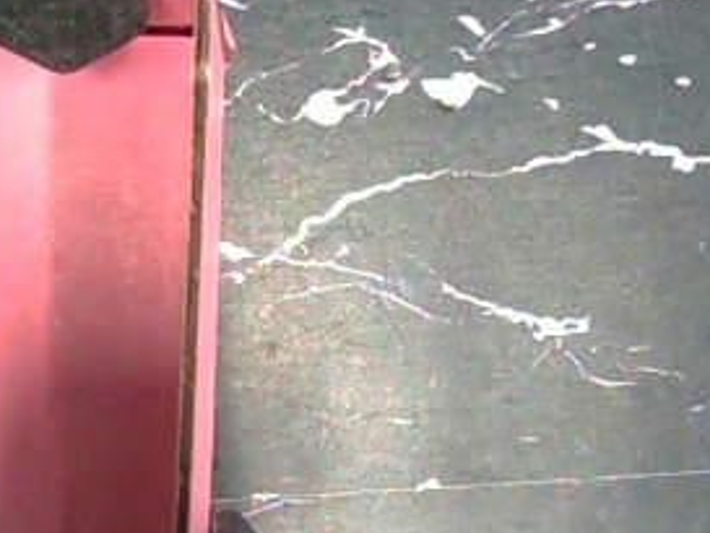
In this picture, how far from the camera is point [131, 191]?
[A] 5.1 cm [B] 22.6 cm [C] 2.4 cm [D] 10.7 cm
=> D
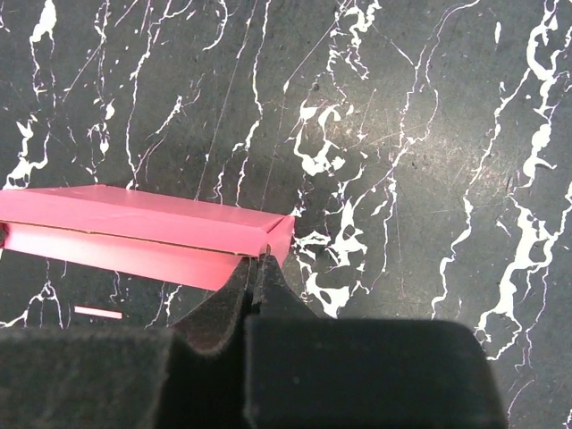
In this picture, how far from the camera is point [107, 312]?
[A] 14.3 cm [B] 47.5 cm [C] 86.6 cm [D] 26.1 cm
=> D
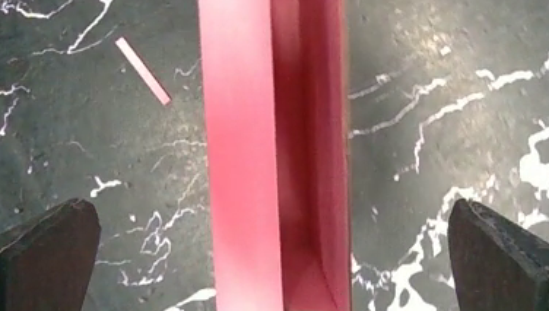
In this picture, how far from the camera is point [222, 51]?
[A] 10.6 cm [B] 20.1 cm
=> B
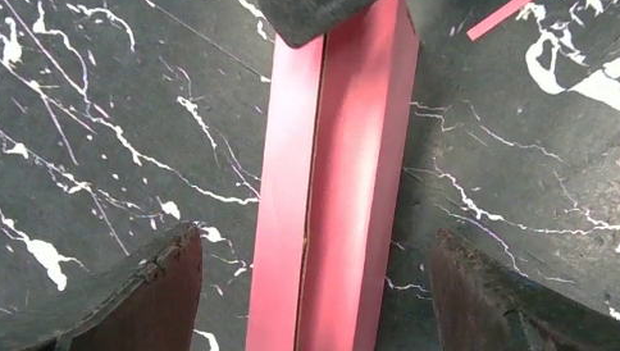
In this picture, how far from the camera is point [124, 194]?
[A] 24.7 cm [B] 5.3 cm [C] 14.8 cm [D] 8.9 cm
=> A
